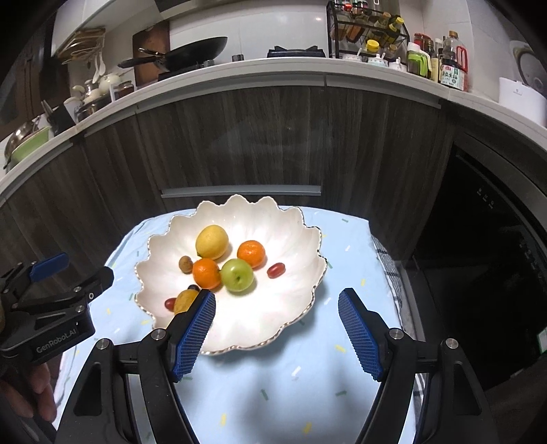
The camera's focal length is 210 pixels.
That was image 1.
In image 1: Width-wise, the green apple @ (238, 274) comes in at 0.045 m.
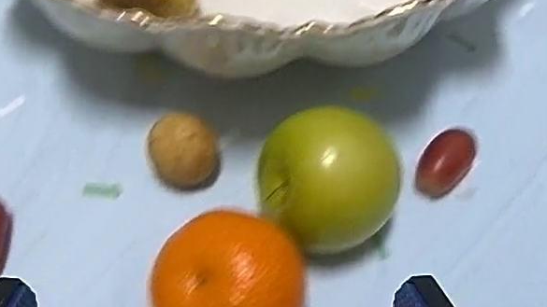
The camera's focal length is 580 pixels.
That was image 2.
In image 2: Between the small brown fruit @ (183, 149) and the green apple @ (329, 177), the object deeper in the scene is the small brown fruit.
